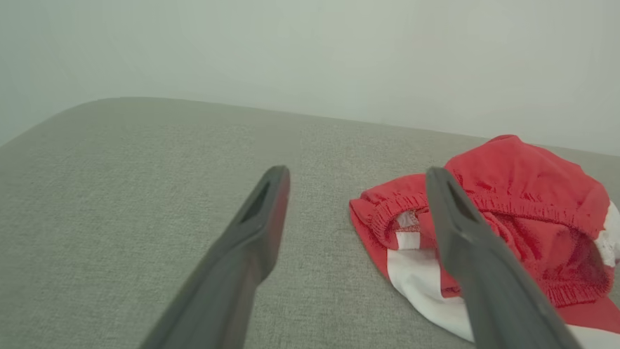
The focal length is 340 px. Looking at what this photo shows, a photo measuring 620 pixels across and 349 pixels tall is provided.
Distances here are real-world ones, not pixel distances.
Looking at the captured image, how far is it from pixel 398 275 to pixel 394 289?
12 millimetres

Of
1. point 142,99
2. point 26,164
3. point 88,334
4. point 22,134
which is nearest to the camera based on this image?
point 88,334

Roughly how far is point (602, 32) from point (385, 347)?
71.0cm

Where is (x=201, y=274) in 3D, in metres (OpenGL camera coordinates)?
(-0.022, -0.021, -0.073)

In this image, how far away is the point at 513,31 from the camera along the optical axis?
1.876 ft

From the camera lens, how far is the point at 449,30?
22.86 inches

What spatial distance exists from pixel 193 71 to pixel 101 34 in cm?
16.8

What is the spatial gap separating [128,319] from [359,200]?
0.584 ft

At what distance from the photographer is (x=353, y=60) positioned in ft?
2.040

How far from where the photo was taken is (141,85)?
676mm

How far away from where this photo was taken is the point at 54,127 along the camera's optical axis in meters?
0.415

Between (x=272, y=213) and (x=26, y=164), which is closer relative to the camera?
(x=272, y=213)

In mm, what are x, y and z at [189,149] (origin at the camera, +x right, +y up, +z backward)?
(-124, 26, -369)

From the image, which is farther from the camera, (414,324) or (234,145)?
(234,145)

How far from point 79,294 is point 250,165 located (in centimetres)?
17.2

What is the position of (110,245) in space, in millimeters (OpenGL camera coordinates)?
(-142, -51, -258)

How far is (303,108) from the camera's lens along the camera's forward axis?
2.221ft

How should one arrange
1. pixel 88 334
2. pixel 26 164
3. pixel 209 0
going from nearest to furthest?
1. pixel 88 334
2. pixel 26 164
3. pixel 209 0

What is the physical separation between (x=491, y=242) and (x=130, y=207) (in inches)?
11.21

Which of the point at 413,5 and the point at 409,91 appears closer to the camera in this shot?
the point at 413,5

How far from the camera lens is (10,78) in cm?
68.5

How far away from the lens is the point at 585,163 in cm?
43.4

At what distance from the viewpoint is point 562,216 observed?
22.4 centimetres
